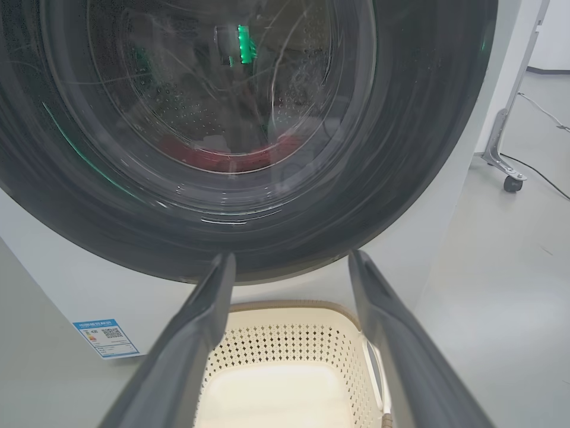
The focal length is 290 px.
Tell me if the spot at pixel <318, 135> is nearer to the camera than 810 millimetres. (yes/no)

Yes

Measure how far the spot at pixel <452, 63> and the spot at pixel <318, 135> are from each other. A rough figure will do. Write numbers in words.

One hundred thirty-nine millimetres

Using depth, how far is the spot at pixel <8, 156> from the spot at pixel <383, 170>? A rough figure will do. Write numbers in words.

Three hundred sixty millimetres

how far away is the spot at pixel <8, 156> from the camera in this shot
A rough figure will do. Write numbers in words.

Two hundred fifty-nine millimetres

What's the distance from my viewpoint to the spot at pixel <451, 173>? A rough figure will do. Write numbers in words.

Three hundred sixty-one millimetres

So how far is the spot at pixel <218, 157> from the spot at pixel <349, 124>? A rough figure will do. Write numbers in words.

One hundred fifty-seven millimetres

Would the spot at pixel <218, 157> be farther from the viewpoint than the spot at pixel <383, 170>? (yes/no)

Yes

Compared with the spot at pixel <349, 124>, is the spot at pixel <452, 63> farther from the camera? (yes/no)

No

